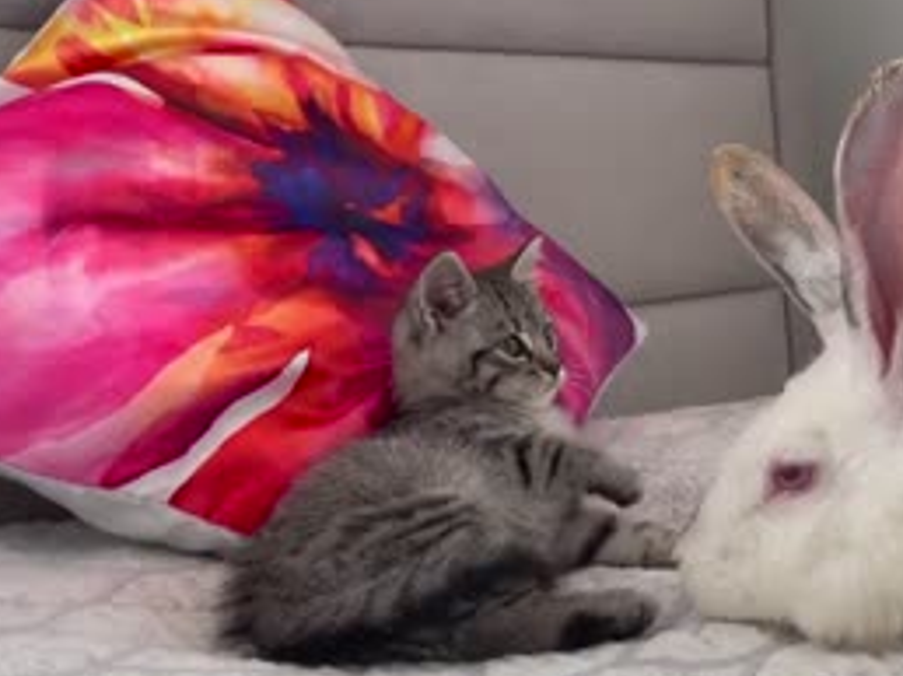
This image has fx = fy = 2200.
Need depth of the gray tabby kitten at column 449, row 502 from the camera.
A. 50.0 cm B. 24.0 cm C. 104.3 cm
C. 104.3 cm

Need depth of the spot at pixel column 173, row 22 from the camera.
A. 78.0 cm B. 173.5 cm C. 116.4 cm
C. 116.4 cm

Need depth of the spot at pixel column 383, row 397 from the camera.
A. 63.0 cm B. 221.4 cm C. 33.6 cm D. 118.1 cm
D. 118.1 cm

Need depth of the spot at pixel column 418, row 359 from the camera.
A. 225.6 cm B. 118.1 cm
B. 118.1 cm

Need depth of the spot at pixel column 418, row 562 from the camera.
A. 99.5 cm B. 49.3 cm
A. 99.5 cm

